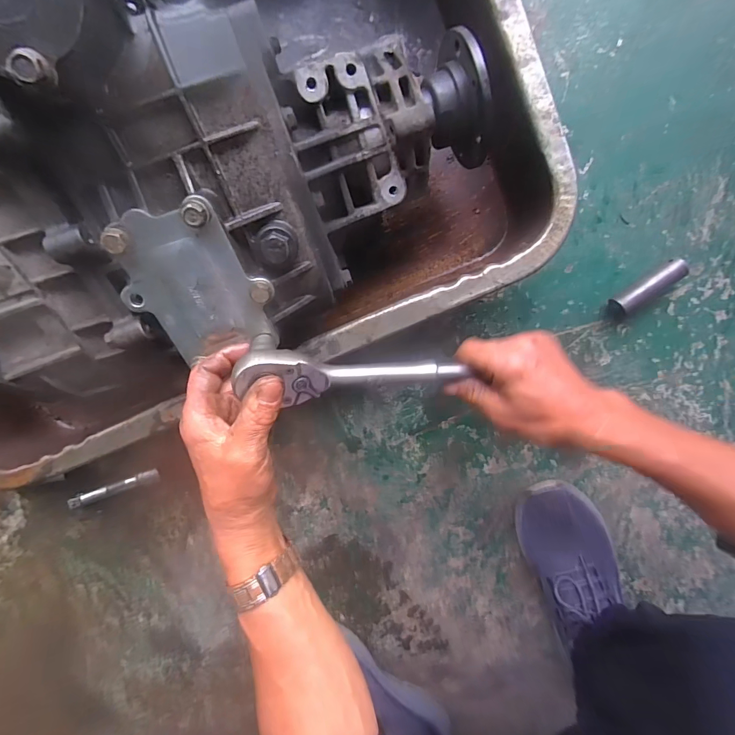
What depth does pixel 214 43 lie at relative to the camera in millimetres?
246

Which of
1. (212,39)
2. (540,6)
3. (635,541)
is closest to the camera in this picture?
(212,39)

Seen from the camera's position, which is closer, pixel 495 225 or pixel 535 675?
pixel 495 225

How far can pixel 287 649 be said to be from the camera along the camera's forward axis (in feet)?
0.855

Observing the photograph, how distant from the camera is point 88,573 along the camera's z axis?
511mm

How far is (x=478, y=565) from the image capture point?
1.625 ft

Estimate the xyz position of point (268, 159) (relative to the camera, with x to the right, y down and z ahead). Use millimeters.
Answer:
(-69, -147, 276)

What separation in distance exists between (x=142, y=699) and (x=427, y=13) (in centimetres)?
89.4

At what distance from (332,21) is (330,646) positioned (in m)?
0.569

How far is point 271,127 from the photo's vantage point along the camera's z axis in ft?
0.880

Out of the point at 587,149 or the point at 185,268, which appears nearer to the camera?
the point at 185,268

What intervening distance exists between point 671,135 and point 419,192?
0.905 feet

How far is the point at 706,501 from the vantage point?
0.900 feet

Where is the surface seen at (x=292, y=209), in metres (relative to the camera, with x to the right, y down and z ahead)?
(-0.056, -0.120, 0.296)

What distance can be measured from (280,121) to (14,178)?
0.169m

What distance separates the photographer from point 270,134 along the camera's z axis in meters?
0.270

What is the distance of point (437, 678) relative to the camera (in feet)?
1.719

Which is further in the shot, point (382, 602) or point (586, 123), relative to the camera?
point (382, 602)

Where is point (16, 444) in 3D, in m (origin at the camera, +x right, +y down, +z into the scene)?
(-0.369, 0.082, 0.425)

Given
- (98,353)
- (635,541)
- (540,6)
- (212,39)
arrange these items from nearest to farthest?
(212,39), (98,353), (540,6), (635,541)

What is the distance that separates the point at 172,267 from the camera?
275 millimetres

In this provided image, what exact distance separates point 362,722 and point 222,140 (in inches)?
15.81

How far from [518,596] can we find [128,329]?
538mm
